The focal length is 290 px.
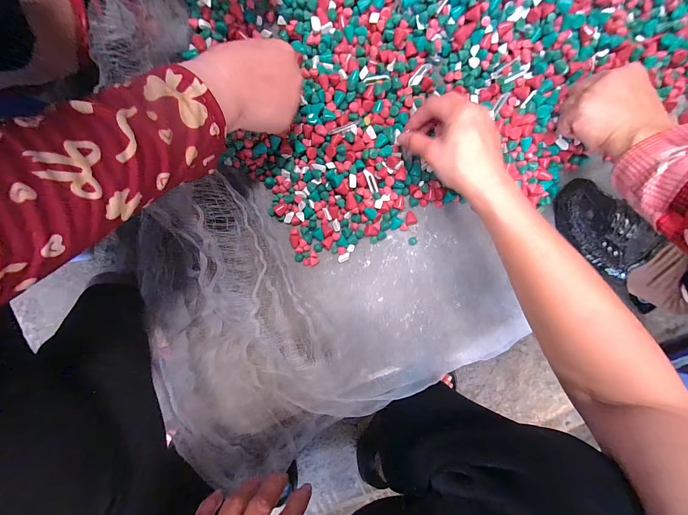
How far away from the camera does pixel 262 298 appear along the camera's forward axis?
0.293 meters

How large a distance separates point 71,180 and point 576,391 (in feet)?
1.257

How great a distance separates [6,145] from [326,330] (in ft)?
0.894

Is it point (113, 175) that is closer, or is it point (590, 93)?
point (113, 175)

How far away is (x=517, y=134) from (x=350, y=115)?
0.685 ft

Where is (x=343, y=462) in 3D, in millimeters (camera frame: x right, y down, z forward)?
(0, 381, 544)

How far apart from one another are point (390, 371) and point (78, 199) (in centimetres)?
35.3

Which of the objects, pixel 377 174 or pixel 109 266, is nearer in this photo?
pixel 377 174

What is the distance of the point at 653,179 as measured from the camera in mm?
253

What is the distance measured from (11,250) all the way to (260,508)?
0.229 m

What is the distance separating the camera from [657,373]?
208 millimetres

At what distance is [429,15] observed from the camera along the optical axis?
33.8cm

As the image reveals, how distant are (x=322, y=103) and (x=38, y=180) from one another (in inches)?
11.17

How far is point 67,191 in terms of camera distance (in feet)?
0.499

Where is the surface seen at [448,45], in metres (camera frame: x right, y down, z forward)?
(0.127, -0.257, 0.355)

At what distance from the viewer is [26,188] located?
0.141 meters

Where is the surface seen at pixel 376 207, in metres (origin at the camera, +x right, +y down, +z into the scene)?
(0.040, -0.062, 0.362)

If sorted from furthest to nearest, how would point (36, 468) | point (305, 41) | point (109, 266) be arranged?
point (36, 468) > point (109, 266) > point (305, 41)

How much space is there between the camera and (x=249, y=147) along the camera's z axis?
1.146 feet

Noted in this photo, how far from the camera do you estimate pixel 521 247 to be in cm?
25.4

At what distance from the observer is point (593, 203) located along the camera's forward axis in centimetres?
35.6

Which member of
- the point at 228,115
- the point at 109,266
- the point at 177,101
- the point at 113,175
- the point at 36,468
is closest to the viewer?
the point at 113,175

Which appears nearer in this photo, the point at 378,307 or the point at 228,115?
the point at 228,115
